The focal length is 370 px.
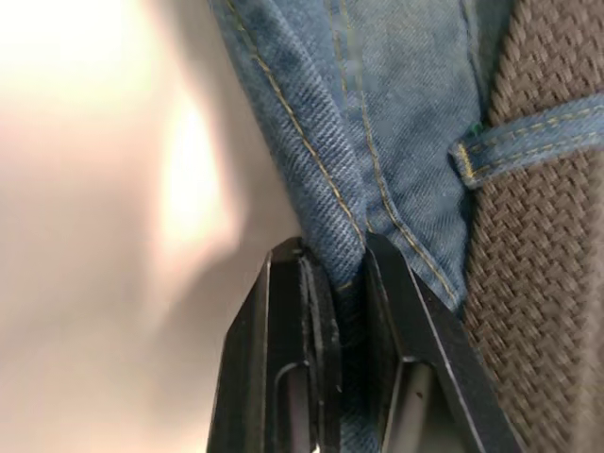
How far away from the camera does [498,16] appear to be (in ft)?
0.34

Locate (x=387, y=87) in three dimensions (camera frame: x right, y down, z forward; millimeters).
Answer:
(22, -34, 94)

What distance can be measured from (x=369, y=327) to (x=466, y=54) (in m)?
0.08

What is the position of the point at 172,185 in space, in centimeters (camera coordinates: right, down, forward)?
(-3.1, -0.9, 8.9)

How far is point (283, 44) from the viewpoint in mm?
70

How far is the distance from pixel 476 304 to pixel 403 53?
0.07m

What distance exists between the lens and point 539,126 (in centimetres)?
10.1

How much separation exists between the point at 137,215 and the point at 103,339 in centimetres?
3.0

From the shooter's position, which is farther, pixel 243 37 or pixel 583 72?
pixel 583 72

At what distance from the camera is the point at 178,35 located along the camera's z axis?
0.09 meters

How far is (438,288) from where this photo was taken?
0.326 ft

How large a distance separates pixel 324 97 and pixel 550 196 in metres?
0.07

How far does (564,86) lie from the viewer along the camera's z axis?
100 millimetres

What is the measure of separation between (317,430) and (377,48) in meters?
0.09

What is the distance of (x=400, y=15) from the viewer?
0.09 meters

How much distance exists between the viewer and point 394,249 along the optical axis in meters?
0.08

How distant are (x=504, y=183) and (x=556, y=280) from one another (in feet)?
0.10

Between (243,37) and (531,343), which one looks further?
(531,343)

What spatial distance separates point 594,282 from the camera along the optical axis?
0.10 m

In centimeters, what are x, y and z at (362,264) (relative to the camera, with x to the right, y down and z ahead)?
(1.2, 0.9, 7.4)

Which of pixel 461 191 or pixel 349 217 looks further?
pixel 461 191
